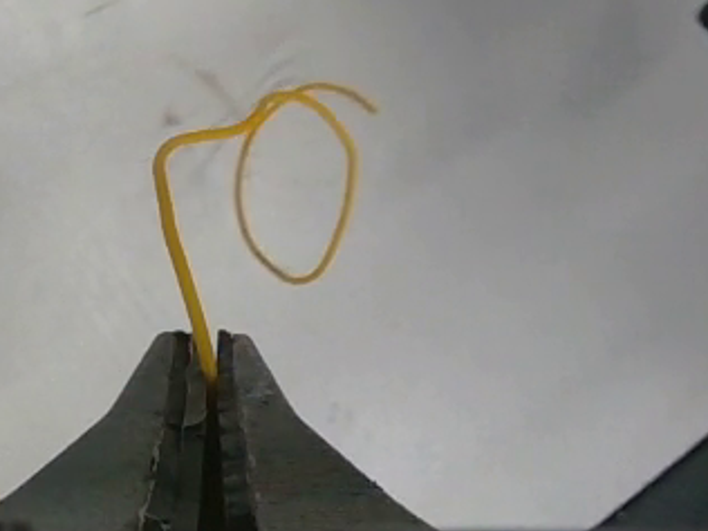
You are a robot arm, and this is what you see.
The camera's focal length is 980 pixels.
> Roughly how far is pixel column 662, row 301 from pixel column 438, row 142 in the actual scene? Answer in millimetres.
128 mm
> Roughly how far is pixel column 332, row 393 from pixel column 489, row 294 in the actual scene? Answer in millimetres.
68 mm
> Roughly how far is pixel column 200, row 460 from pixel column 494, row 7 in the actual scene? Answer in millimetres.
253 mm
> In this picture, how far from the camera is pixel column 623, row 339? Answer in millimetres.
387 mm
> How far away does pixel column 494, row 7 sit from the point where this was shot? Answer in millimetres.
319 mm
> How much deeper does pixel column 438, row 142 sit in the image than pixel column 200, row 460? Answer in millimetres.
225 mm
